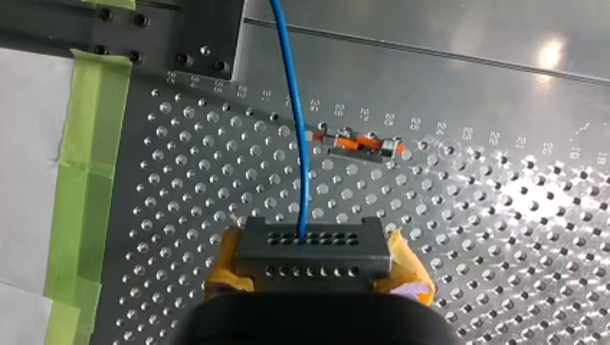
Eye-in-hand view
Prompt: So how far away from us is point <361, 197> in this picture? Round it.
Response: 0.35 m

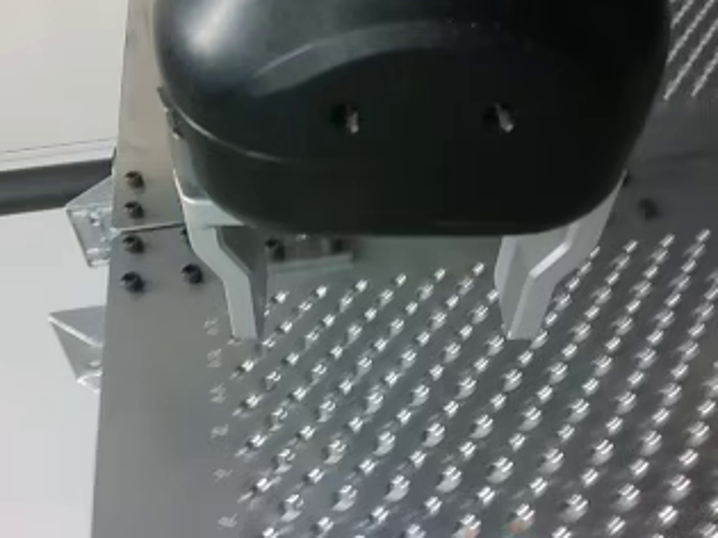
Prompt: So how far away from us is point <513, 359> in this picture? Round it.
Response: 0.30 m

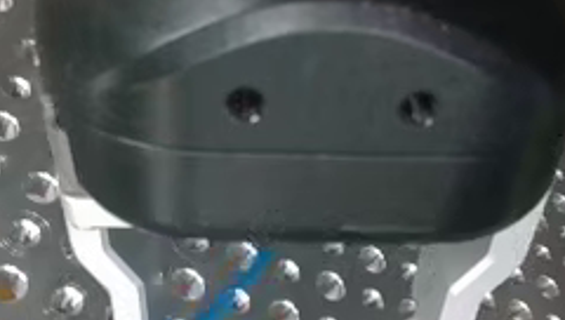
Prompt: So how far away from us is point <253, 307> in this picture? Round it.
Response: 0.19 m

